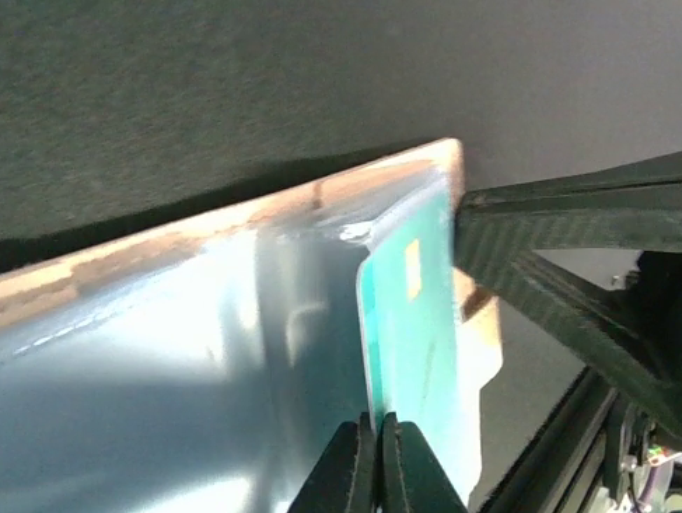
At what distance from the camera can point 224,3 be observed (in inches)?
3.28

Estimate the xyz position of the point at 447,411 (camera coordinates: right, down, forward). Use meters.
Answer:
(0.026, 0.038, 0.132)

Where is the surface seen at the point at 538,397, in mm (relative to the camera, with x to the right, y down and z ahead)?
(81, 58, 220)

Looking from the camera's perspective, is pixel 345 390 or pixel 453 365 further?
pixel 453 365

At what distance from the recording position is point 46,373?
0.068 meters

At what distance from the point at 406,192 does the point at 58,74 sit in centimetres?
6.4

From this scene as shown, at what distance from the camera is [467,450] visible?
0.147 m

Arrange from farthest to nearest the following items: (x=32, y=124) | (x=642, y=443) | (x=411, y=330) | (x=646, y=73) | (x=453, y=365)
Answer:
(x=642, y=443) > (x=646, y=73) > (x=453, y=365) > (x=411, y=330) > (x=32, y=124)

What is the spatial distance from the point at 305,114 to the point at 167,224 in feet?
0.111

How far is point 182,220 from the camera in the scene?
3.22 inches

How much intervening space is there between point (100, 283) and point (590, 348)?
0.108 meters

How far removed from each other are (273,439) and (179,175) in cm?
5.0

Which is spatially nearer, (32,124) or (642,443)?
(32,124)

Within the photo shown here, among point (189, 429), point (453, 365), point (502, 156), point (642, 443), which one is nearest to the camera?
point (189, 429)

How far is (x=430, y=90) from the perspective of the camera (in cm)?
13.1

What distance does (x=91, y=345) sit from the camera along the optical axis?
7.2 cm

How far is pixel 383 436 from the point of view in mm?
90

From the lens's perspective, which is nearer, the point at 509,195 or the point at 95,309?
the point at 95,309

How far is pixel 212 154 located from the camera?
8.4 cm

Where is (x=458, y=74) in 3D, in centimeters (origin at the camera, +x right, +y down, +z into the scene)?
(3.1, -4.7, 14.1)

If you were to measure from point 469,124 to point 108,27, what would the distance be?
10.2 cm

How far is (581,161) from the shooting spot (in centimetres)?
23.6

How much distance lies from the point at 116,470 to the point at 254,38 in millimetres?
67
